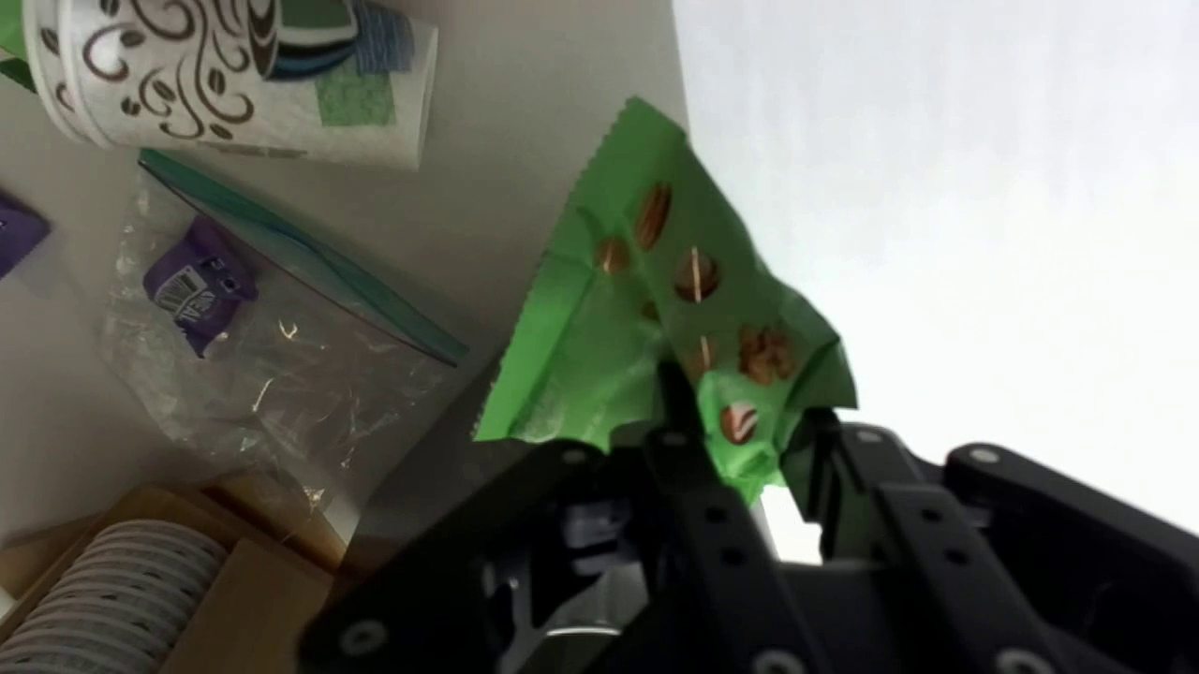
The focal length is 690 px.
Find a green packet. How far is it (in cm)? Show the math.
Pixel: (609, 314)
Edge pixels: (541, 263), (854, 385)
Size in pixels = √((854 − 541)² + (385 − 263)²) = 336 px
Physical size ≈ 7.8 cm
Depth = focal length × physical size ÷ size in pixels = 690 × 7.8 ÷ 336 = 16.0 cm
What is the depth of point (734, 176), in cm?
33.6
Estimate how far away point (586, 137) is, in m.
0.326
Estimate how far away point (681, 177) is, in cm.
16.0
